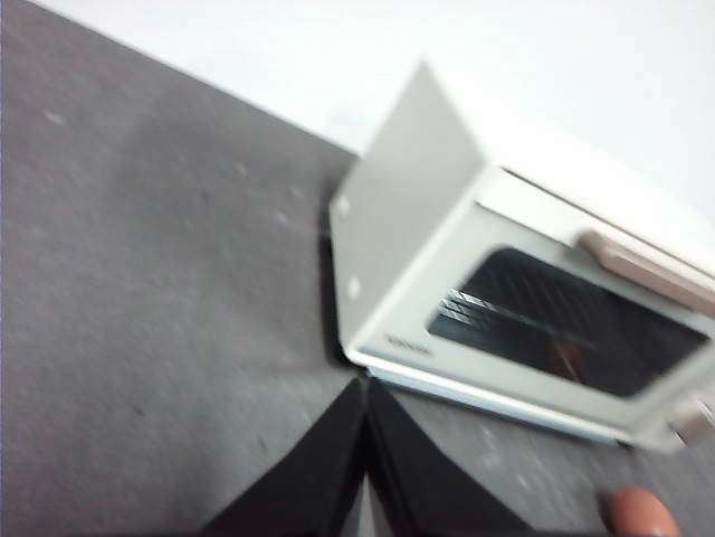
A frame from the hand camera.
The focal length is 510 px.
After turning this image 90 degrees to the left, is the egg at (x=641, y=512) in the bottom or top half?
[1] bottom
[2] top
[2] top
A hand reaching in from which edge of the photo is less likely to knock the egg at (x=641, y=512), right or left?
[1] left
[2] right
[1] left
